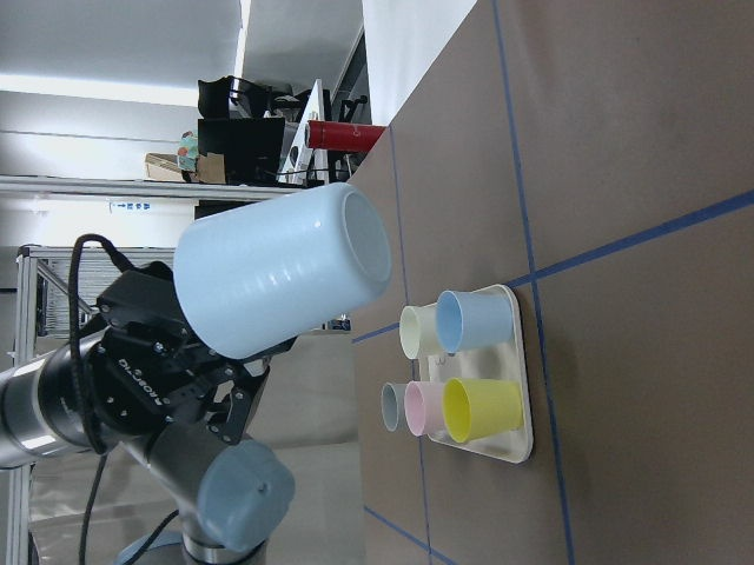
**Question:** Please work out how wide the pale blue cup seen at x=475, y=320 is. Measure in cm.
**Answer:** 6.7 cm or so.

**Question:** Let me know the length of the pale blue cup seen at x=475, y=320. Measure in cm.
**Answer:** Best guess, 9.4 cm.

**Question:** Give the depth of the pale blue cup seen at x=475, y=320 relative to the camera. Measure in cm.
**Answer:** That's 63.4 cm.

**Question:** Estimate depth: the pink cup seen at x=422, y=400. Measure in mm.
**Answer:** Around 769 mm.

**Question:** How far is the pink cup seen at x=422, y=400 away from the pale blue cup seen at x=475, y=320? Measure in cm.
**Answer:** roughly 18.9 cm

